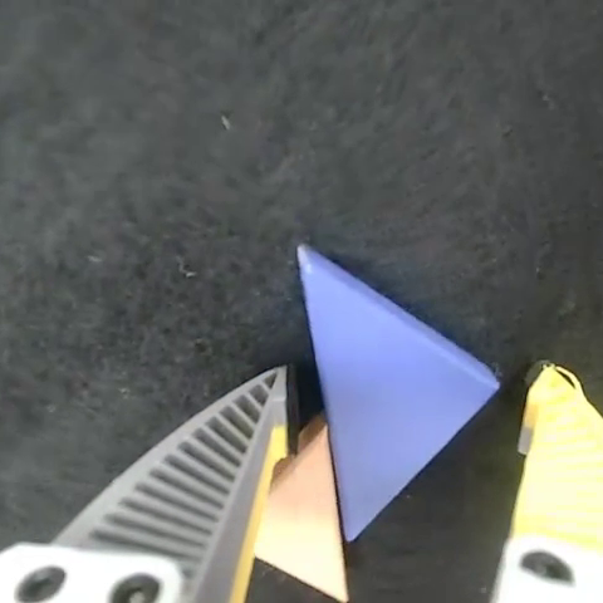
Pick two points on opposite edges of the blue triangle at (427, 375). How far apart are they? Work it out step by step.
Actual size ~ 3.1 cm
Endpoints: (323, 393), (485, 366)
Size in the image = sqrt((485 - 323)**2 + (393 - 366)**2) = 164 px
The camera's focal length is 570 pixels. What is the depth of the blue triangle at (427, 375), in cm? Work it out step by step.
Distance = focal length * actual size / size in the image = 570 * 3.1 / 164 = 10.8 cm
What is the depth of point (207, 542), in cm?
8.0
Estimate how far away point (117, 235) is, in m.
0.098
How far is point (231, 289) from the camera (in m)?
0.103
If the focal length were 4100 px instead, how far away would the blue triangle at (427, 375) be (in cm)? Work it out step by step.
Distance = focal length * actual size / size in the image = 4100 * 3.1 / 164 = 77.5 cm
